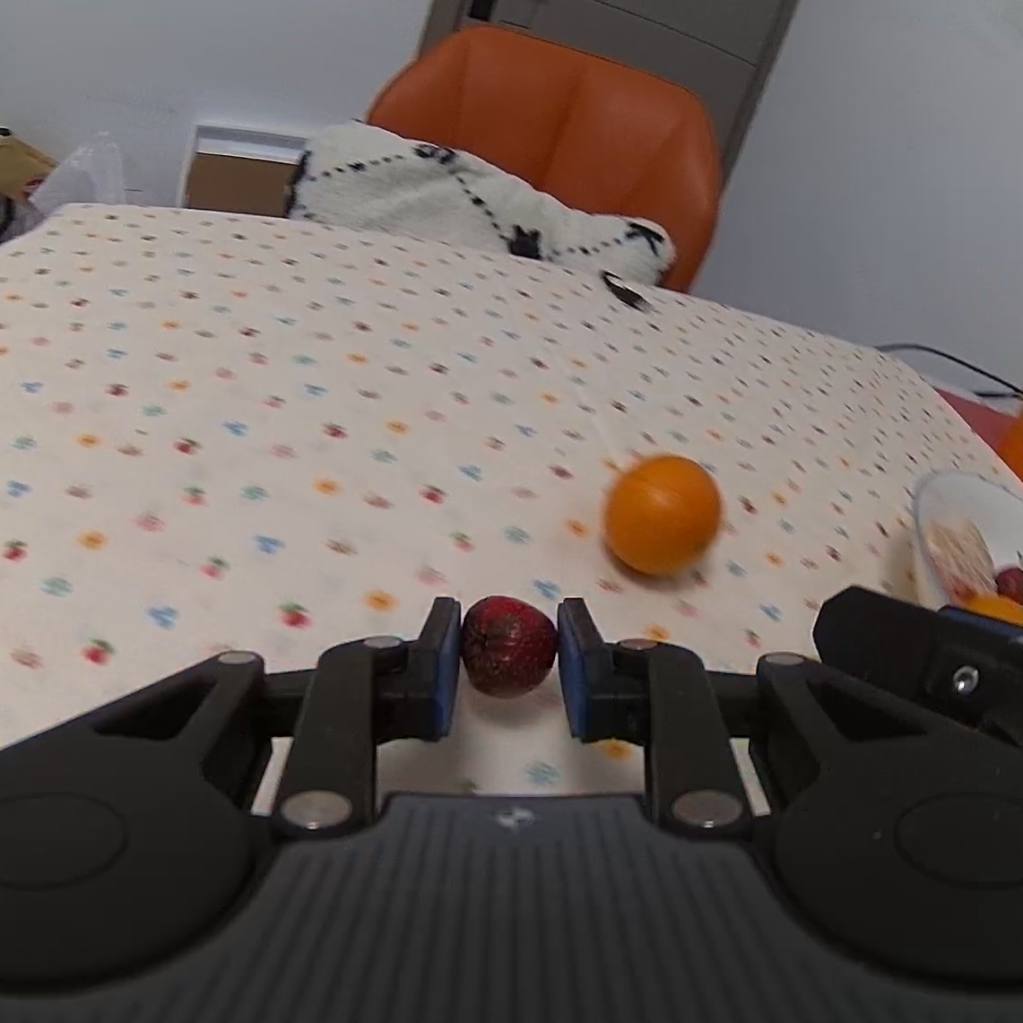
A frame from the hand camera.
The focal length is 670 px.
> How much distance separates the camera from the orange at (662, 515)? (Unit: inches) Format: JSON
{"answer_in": 8.4}
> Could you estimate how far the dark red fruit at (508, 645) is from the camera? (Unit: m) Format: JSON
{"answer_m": 0.142}
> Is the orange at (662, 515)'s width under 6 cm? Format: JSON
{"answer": true}
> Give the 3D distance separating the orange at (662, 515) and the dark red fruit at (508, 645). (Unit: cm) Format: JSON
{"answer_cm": 9.0}
